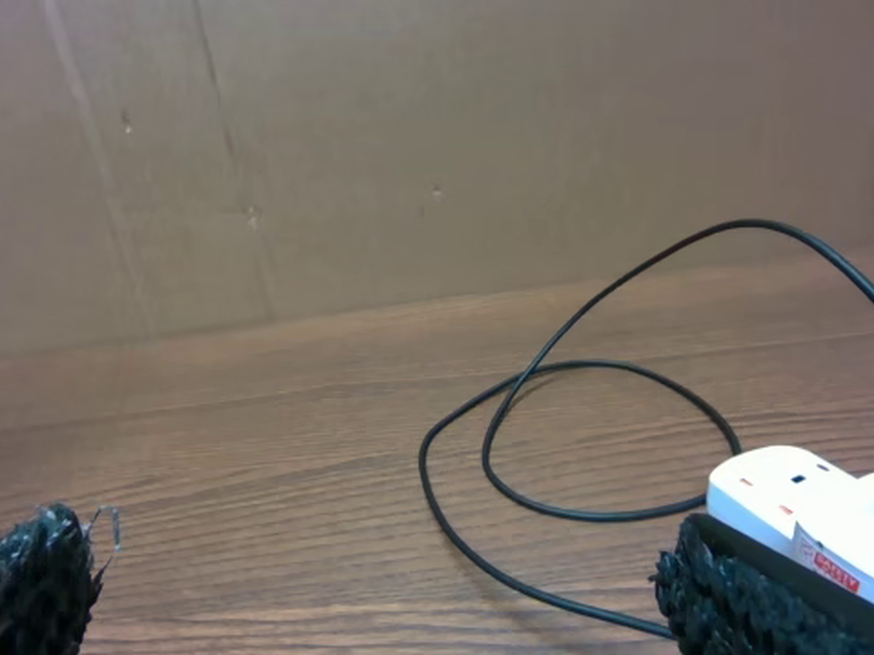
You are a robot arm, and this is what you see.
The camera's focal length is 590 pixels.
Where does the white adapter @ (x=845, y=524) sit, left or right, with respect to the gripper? Right
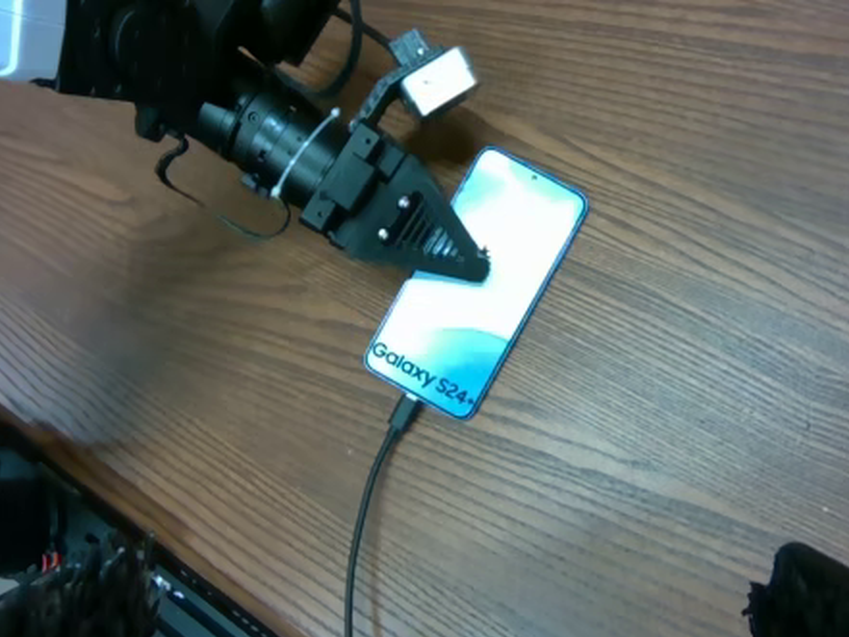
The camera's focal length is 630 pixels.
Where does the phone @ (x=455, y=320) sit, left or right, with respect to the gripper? Left
